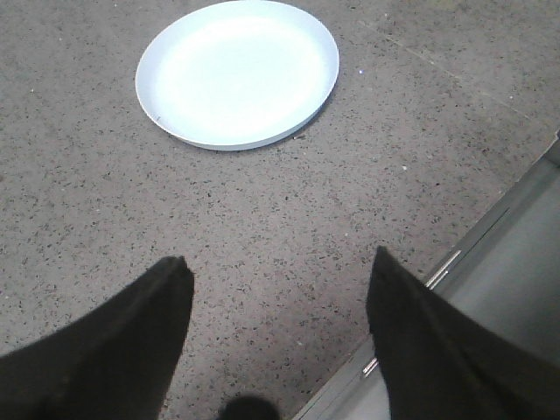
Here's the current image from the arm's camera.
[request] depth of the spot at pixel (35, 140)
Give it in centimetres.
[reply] 38.7 cm
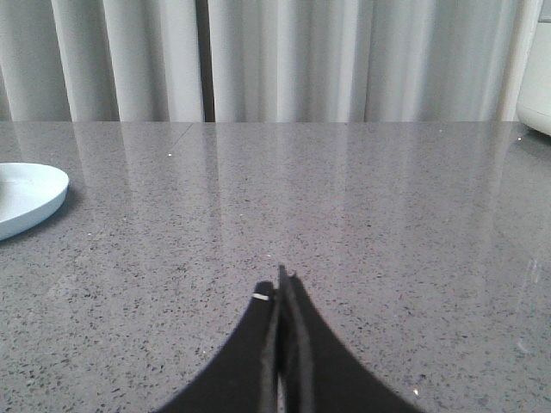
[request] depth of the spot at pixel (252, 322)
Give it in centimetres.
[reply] 8.9 cm
